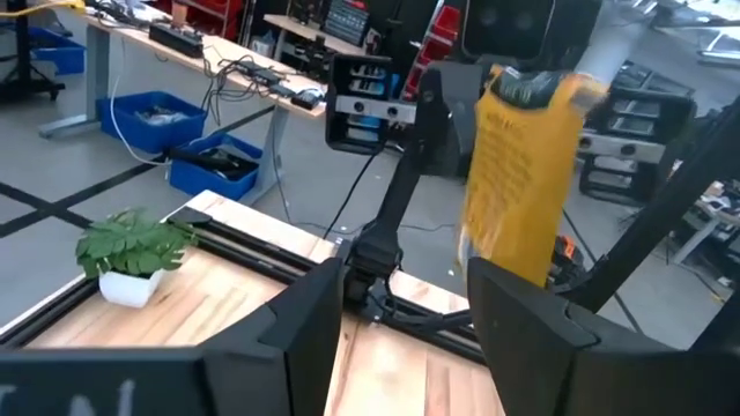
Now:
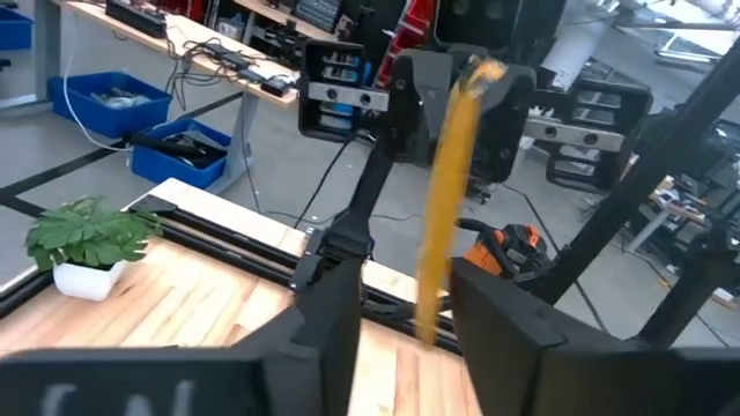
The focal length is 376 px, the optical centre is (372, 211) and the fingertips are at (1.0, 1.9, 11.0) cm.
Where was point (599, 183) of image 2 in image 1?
[636, 194]
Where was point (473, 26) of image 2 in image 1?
[502, 36]
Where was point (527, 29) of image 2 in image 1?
[558, 38]
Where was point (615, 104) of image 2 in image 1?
[654, 113]
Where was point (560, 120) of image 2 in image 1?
[594, 131]
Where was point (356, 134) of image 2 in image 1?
[384, 145]
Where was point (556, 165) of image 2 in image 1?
[590, 177]
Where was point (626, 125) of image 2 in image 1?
[666, 135]
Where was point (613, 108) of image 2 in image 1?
[651, 117]
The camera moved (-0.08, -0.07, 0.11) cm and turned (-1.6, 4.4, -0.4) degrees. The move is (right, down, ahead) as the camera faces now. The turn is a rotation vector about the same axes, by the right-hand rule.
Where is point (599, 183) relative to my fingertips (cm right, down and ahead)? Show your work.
Same point in image 1: (636, 194)
Lens distortion: small
Corrected for the turn = (636, 194) rotated by (1.6, -4.4, 0.4) degrees = (596, 186)
Parallax in x = 596 - 599 = -3 px, too small to triangulate
Depth by eye ≈ 20.5 cm
Right of the camera = (x - centre x) * depth / focal length = (599 - 372) * 20.5 / 376 = 12.4 cm
Down from the camera = (y - centre y) * depth / focal length = (183 - 211) * 20.5 / 376 = -1.5 cm
From the fingertips = (right, down, depth) - fingertips = (12.4, -1.5, 20.5) - (1.0, 1.9, 11.0) = (11.4, -3.4, 9.5) cm
Would the fingertips close on that exact spot? no
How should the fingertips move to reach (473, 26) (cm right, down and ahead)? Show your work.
Same point in image 1: (502, 36)
Lens distortion: small
Corrected for the turn = (502, 36) rotated by (1.6, -4.4, 0.4) degrees = (473, 28)
Parallax in y = 28 - 26 = 2 px, too small to triangulate
Depth by eye ≈ 21.0 cm
Right of the camera ≈ 5.7 cm
Down from the camera ≈ -10.5 cm
From the fingertips = (right, down, depth) - fingertips = (5.7, -10.5, 21.0) - (1.0, 1.9, 11.0) = (4.7, -12.4, 10.0) cm
Would the fingertips close on that exact spot? no
